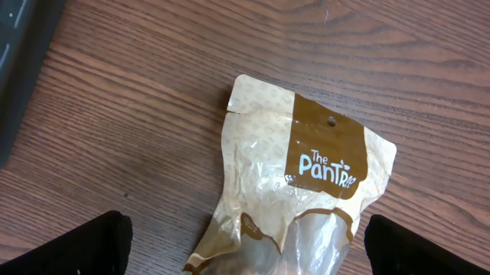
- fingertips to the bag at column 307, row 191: 2.9 inches
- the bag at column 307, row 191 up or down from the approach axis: down
